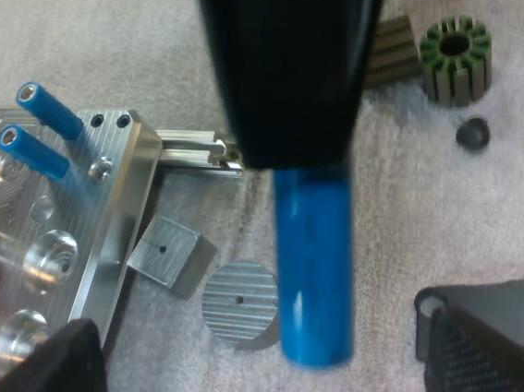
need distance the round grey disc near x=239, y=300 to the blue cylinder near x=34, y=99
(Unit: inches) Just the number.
7

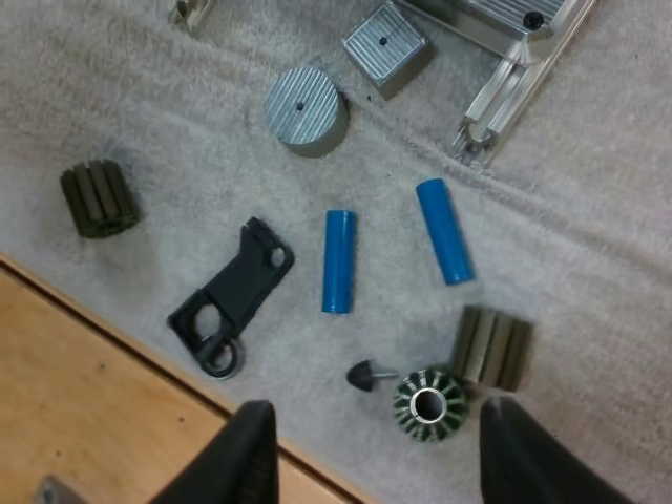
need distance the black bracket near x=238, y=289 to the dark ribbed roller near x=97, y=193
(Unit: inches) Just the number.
4

